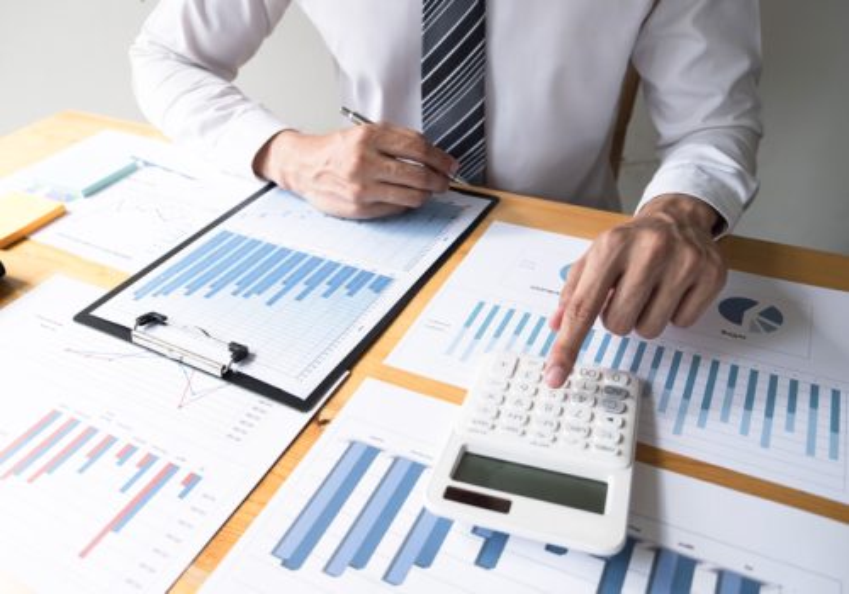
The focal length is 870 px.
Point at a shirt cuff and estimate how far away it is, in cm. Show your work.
Pixel: (697, 190)
Edges: (654, 175), (742, 211)
Apparent span = sqrt((742 - 654)^2 + (211 - 175)^2) = 95 px
Real span: about 8.1 cm
Distance = focal length * real span / apparent span = 870 * 8.1 / 95 = 74.2 cm
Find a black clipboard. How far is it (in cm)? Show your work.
Pixel: (243, 350)
Edges: (80, 323), (494, 204)
Apparent span = sqrt((494 - 80)^2 + (323 - 204)^2) = 431 px
Real span: about 29.8 cm
Distance = focal length * real span / apparent span = 870 * 29.8 / 431 = 60.2 cm
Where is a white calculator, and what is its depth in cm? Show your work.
Pixel: (542, 455)
Edges: (433, 467), (634, 447)
Apparent span = sqrt((634 - 433)^2 + (467 - 447)^2) = 202 px
Real span: about 12.0 cm
Distance = focal length * real span / apparent span = 870 * 12.0 / 202 = 51.7 cm
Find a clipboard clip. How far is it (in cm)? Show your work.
Pixel: (191, 345)
Edges: (133, 326), (245, 358)
Apparent span = sqrt((245 - 133)^2 + (358 - 326)^2) = 116 px
Real span: about 8.2 cm
Distance = focal length * real span / apparent span = 870 * 8.2 / 116 = 61.5 cm
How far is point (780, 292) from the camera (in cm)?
66.9
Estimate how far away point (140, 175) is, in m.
0.856
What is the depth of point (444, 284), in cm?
67.9
